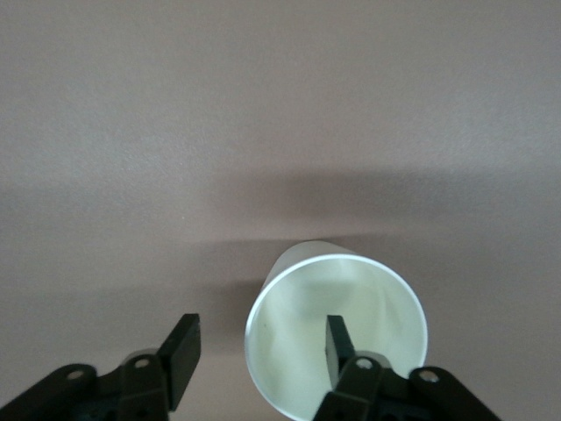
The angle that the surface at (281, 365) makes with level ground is 84°.
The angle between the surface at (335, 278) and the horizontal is 4°.
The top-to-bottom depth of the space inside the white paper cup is 8 cm.
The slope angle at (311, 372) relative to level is 84°.
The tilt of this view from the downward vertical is 7°.
